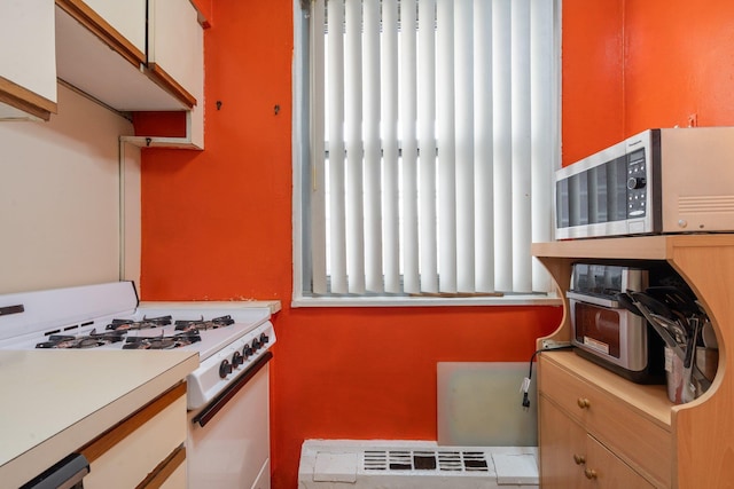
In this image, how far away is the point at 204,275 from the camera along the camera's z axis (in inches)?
75.1

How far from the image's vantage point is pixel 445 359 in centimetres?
187

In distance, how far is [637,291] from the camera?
1.20m

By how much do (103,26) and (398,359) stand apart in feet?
5.68

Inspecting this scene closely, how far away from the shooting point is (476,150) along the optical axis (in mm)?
1907

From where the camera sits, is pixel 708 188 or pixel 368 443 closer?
pixel 708 188

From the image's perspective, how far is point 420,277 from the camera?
192 centimetres

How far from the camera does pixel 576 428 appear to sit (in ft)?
4.39

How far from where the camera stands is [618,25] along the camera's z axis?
189cm

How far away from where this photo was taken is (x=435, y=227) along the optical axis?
191 centimetres

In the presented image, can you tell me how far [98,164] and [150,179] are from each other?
0.29m

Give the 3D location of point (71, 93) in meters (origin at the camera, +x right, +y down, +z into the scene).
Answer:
(-1.17, -0.60, 1.49)

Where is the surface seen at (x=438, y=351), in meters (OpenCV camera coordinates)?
(0.36, 0.53, 1.88)

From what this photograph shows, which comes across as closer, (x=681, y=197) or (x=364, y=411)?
(x=681, y=197)

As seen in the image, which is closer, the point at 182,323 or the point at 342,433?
the point at 182,323

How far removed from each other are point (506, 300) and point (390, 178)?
836mm

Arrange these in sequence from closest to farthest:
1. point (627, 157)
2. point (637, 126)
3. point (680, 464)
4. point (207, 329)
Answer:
point (680, 464) → point (627, 157) → point (207, 329) → point (637, 126)

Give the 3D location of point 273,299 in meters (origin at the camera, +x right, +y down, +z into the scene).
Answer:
(-0.47, 0.28, 1.89)

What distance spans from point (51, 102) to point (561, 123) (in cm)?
203

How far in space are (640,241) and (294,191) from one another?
143 centimetres

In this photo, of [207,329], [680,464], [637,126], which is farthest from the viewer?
[637,126]

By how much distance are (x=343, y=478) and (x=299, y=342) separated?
0.63 metres

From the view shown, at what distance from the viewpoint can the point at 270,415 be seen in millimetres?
1854
